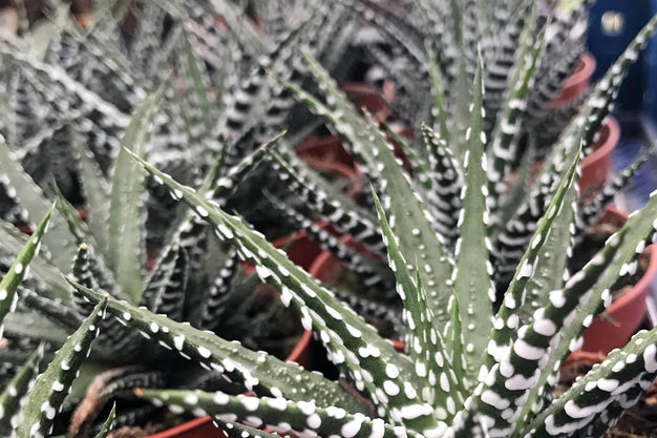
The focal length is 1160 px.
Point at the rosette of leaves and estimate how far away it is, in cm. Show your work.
Location: (448, 173)
Opposite edges: (288, 217), (647, 154)
Size in pixels = sqrt((647 - 288)**2 + (217 - 154)**2) = 364 px
Physical size ~ 8.3 cm
Distance from the camera = focal length * physical size / size in pixels = 1160 * 8.3 / 364 = 26.5 cm
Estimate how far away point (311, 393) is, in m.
0.210
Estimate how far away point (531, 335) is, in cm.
17.2
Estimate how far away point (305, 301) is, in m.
0.194
